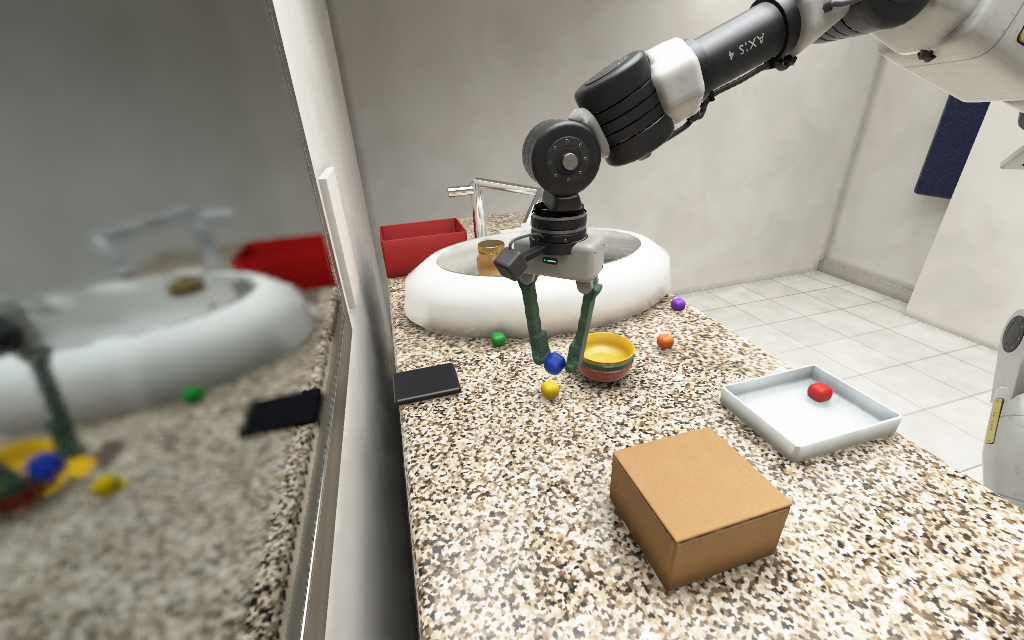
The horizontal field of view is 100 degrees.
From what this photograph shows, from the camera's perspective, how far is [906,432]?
6.008ft

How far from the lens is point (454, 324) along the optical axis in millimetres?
877

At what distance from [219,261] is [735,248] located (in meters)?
3.461

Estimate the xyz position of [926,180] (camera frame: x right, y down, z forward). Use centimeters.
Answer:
(252.2, -84.9, 261.2)

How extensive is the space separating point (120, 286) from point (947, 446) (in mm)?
2550

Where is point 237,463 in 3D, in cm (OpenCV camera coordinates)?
(-15.2, 7.9, 23.8)

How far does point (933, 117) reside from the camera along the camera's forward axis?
103.34 inches

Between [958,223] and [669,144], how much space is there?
5.397ft

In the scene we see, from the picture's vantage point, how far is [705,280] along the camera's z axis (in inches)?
126.37

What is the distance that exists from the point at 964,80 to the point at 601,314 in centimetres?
58.5

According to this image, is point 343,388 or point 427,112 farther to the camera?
point 427,112

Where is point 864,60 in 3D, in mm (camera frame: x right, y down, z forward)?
(2299, -1693, 2801)

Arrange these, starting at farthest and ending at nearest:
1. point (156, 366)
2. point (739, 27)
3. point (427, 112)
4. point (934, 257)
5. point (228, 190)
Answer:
point (934, 257) → point (427, 112) → point (739, 27) → point (228, 190) → point (156, 366)

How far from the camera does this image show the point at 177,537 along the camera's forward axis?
0.173 m

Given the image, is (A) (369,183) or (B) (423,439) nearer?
(B) (423,439)

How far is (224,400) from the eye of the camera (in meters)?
0.235

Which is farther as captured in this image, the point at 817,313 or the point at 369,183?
the point at 817,313

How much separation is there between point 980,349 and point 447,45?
3.281 m

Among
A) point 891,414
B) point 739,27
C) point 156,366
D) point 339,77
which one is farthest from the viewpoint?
point 339,77

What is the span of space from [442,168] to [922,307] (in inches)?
119.00

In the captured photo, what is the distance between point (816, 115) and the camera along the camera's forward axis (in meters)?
2.875

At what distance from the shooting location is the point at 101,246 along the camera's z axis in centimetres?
15.8

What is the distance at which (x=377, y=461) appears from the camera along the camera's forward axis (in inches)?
37.69
